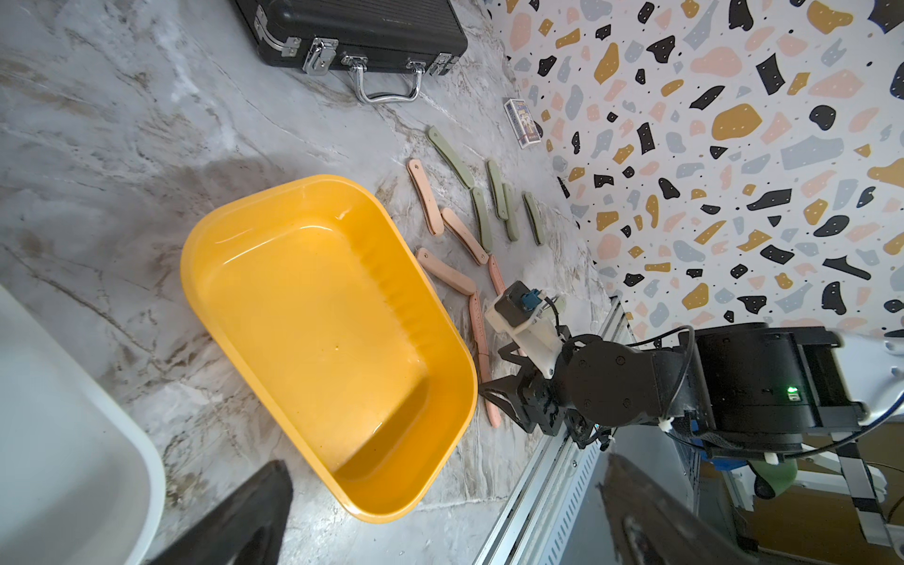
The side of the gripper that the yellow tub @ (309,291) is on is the left.
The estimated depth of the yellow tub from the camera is 11.3 inches.
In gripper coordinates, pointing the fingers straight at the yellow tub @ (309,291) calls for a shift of 4.9 inches to the left and 1.6 inches down.
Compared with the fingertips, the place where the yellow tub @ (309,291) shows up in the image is higher.
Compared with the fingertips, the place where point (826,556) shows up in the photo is lower.
